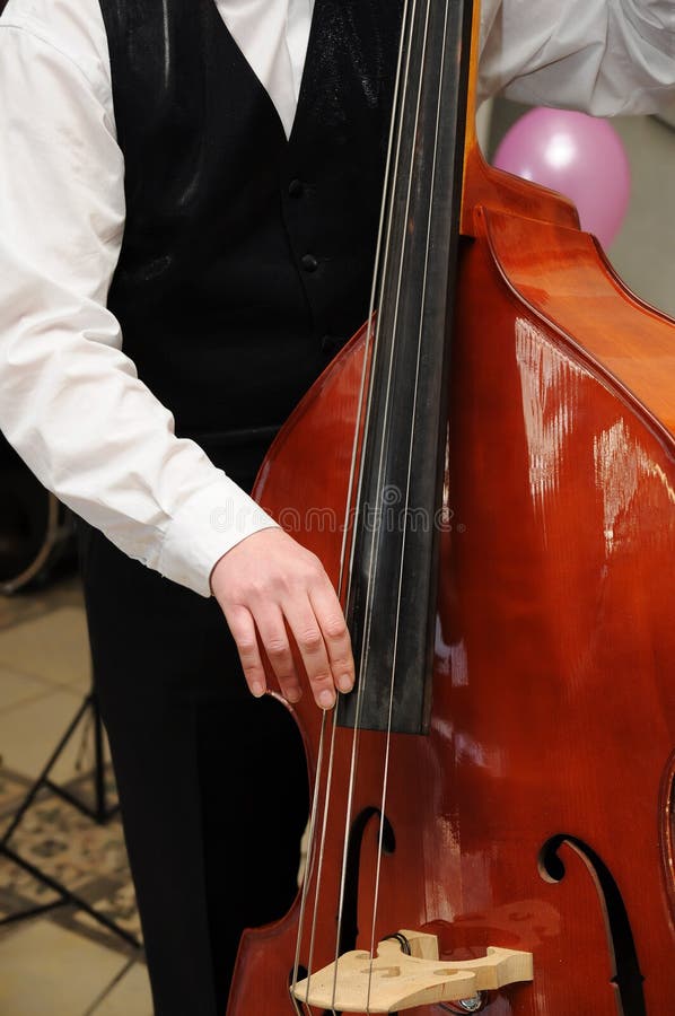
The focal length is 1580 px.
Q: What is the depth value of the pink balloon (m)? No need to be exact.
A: 2.7 m.
